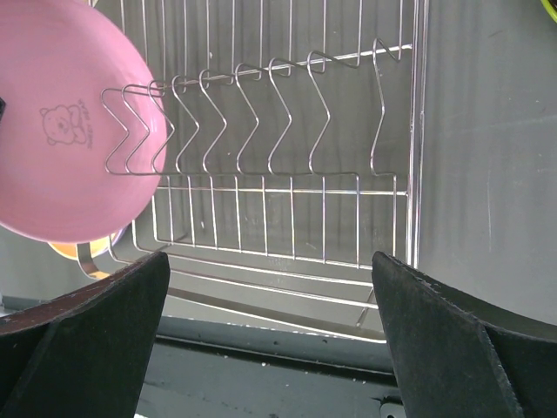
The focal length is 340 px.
The spot at (477, 252): more than 100 millimeters from the lens or not? Yep.
Looking at this photo, is the spot at (154, 279) farther from the camera than the spot at (270, 54)? Nope.
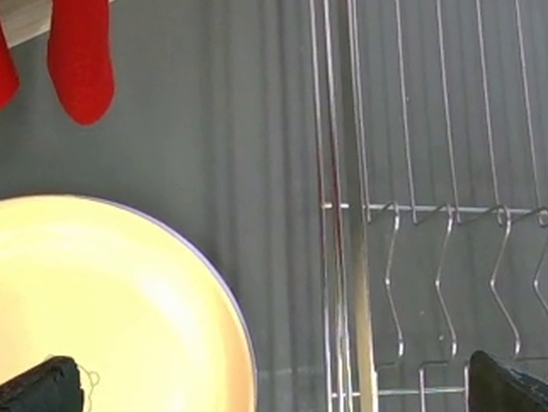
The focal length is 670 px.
The spot at (514, 303): more than 700 millimeters from the lens or not? Nope.
Looking at this photo, is the spot at (411, 0) farther from the camera than the spot at (154, 162)? Yep.
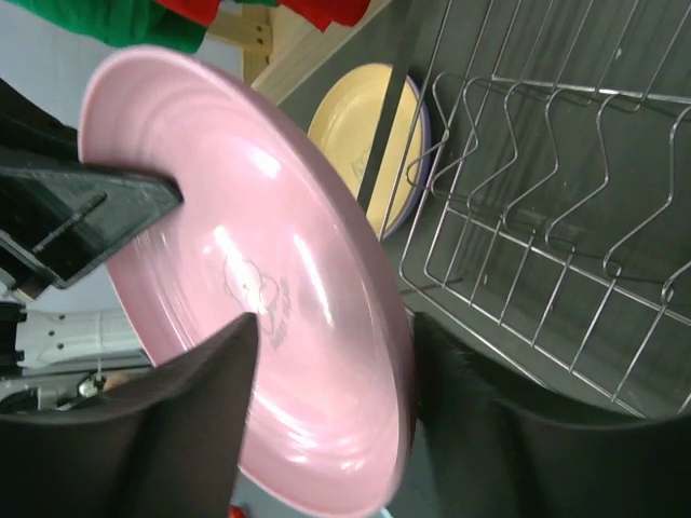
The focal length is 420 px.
The spot at (405, 436): more than 200 millimeters from the lens or not? Nope.
Looking at this photo, is the spot at (381, 398) farther from the camera than the spot at (86, 337)? Nope.
